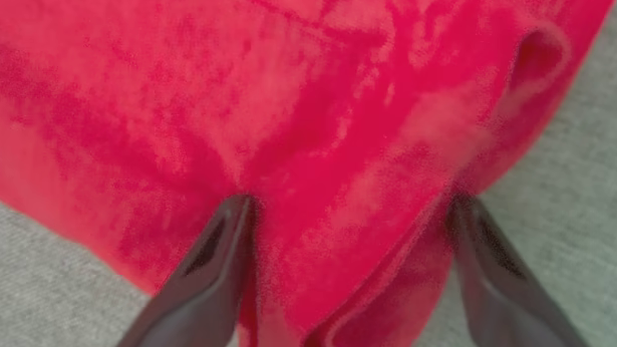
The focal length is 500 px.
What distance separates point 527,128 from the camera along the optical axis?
85mm

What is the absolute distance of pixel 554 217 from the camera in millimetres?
86

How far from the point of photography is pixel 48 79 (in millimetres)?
105

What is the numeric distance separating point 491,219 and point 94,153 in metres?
0.08

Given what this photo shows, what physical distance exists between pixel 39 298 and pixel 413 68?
98 millimetres

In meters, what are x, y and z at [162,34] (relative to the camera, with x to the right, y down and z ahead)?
(-0.029, -0.028, 0.099)

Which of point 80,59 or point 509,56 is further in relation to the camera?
point 80,59

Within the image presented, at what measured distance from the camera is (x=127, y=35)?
10.1cm

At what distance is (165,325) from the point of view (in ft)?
0.25

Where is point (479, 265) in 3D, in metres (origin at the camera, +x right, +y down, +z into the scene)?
(0.028, 0.015, 0.079)

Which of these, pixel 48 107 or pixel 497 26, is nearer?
pixel 497 26

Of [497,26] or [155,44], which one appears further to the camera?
[155,44]

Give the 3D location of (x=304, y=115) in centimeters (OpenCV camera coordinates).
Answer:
(-0.1, -1.1, 9.4)

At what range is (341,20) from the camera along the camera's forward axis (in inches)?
3.53

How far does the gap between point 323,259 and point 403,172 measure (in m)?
0.02

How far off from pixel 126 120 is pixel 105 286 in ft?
0.12

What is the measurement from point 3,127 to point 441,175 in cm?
9.0

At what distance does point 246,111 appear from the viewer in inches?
3.79

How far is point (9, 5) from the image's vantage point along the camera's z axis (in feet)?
0.35

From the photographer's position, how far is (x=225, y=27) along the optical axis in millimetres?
96

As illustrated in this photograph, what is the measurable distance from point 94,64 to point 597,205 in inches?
4.00
